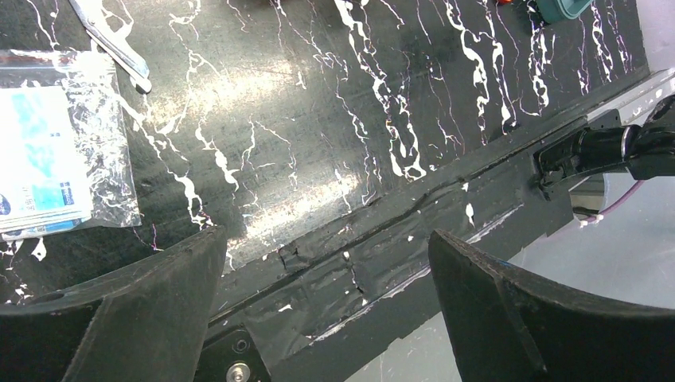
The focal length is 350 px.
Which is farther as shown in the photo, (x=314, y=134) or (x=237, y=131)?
(x=314, y=134)

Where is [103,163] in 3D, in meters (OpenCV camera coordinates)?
(-0.165, -0.022, 0.247)

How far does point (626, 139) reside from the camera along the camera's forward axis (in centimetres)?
41.5

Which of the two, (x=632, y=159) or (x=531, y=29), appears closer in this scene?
(x=632, y=159)

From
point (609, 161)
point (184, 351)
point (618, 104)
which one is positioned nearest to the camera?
point (184, 351)

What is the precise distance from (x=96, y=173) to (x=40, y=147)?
0.118 ft

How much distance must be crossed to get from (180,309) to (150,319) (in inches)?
0.68

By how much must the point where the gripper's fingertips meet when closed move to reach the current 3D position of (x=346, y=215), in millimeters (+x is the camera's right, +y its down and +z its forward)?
(17, 3, 188)

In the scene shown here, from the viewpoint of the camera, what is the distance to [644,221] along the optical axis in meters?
0.575

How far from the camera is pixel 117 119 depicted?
0.825 feet

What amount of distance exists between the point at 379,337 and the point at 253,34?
0.313 metres

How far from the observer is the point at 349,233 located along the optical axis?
0.343m

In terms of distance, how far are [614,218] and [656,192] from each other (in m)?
0.132

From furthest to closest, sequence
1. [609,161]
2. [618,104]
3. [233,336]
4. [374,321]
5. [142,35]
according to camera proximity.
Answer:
[618,104] > [609,161] > [374,321] > [233,336] > [142,35]

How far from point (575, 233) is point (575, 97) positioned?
19.6 centimetres

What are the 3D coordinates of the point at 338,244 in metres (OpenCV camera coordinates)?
(0.007, 0.049, 0.338)

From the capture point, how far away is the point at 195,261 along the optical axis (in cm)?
11.7

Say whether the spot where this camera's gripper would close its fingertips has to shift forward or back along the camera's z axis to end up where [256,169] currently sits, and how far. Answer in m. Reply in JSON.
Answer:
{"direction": "forward", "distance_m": 0.148}

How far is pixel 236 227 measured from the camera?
0.958 ft

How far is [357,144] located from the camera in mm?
338

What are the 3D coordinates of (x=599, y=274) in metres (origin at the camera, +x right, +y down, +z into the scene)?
(0.414, 0.124, 0.524)

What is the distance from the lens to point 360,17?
0.334 metres

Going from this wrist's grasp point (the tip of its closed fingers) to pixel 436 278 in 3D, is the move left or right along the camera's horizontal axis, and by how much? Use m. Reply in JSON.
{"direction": "right", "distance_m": 0.046}

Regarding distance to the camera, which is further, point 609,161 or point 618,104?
point 618,104

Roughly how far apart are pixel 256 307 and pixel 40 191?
182 mm

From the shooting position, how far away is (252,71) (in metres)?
0.293

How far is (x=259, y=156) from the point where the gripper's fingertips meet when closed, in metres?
0.168
